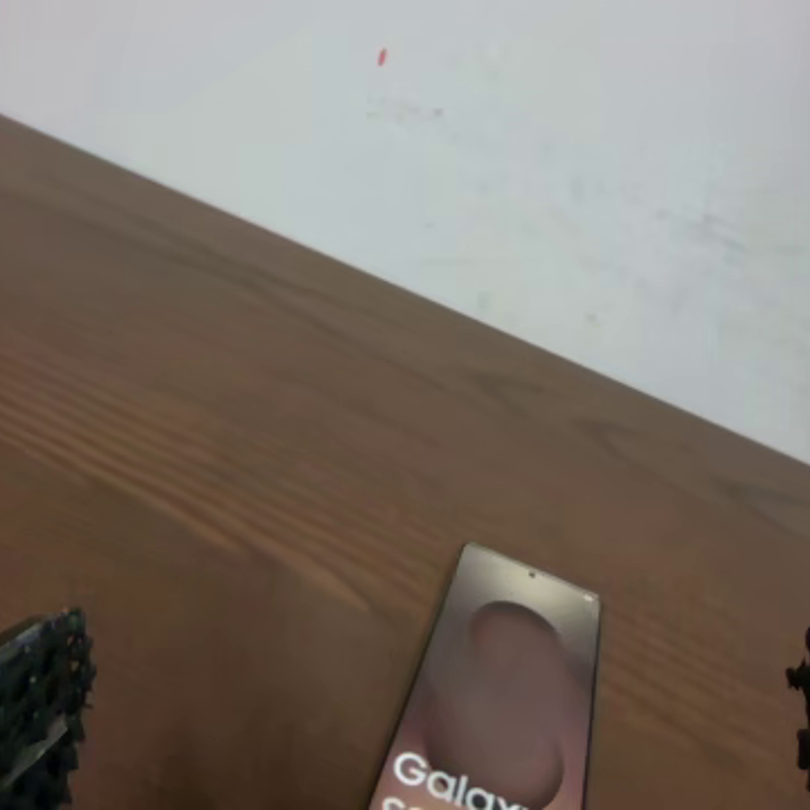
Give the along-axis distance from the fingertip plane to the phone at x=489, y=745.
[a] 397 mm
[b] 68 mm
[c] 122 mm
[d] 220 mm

c

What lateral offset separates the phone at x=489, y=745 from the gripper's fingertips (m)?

right by 0.011 m

